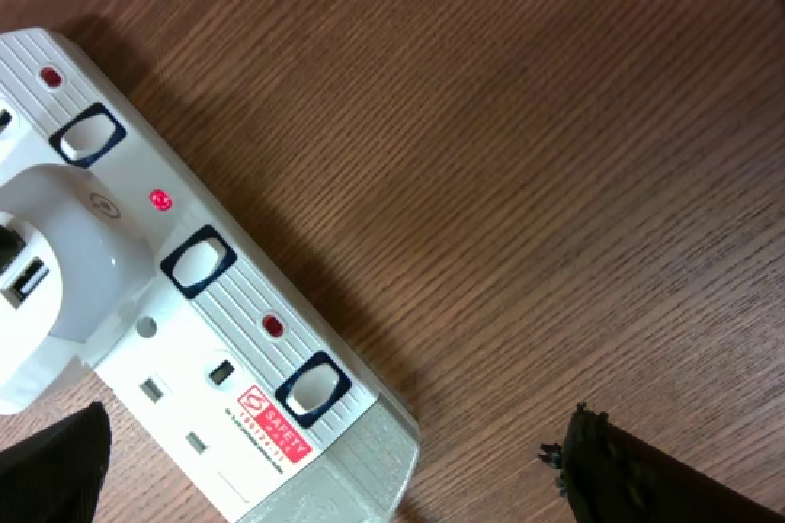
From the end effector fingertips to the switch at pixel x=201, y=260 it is 3.0 inches.
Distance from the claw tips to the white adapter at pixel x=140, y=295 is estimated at 3.0 inches.
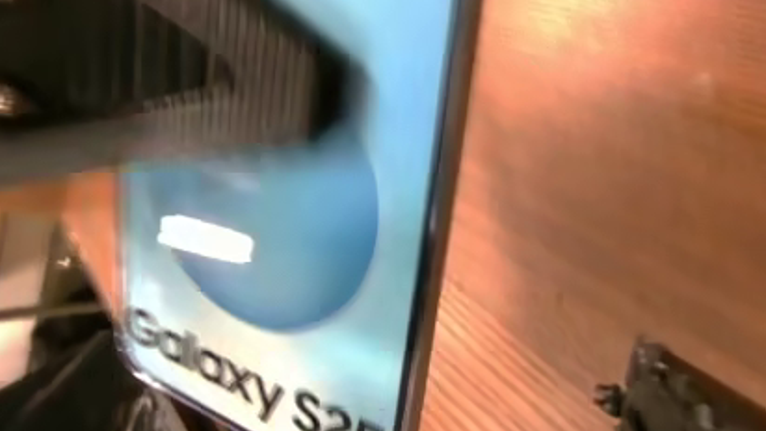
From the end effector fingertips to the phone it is 1.0 inches.
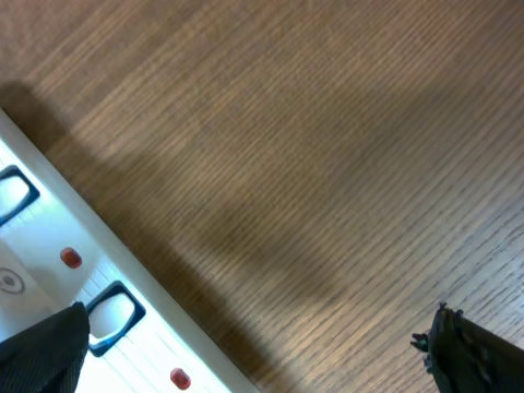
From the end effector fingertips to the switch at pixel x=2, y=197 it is 3.7 inches.
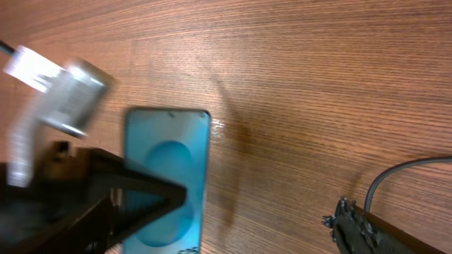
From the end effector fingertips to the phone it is 3.8 inches.
